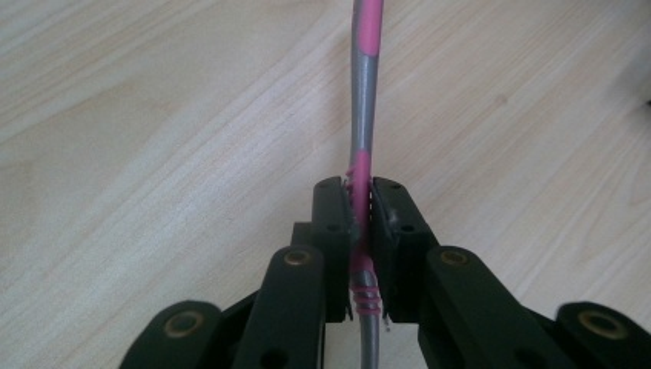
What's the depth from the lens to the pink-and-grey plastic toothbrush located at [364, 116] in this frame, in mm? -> Somewhere near 92mm.
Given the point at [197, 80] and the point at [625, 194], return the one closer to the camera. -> The point at [197, 80] is the nearer one.
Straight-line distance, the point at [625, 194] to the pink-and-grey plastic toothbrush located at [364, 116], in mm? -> The distance is about 158mm.
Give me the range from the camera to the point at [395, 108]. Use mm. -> It's roughly 150mm from the lens.
